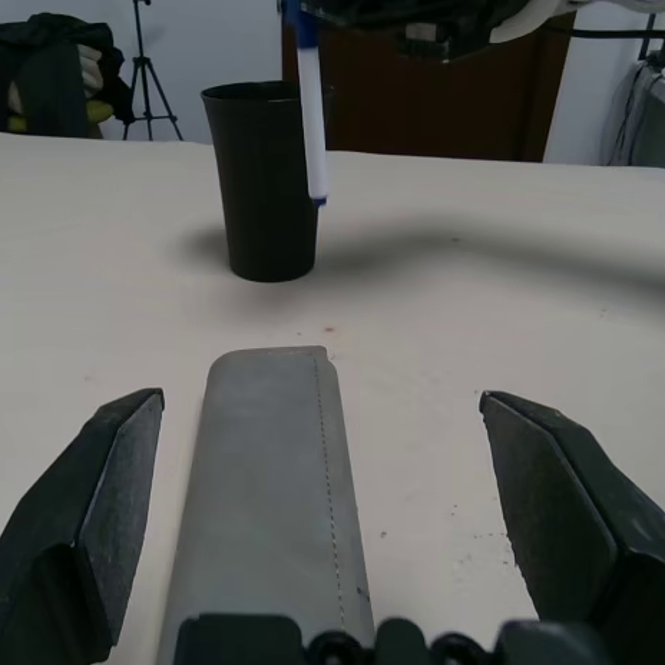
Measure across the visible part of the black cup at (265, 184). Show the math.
Real size ≈ 13.1 cm
Edges: (248, 84), (281, 279)
Size in the image = √((281 − 248)² + (279 − 84)²) = 198 px
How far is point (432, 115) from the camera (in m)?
1.948
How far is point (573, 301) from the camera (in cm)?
34.1
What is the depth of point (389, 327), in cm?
32.3
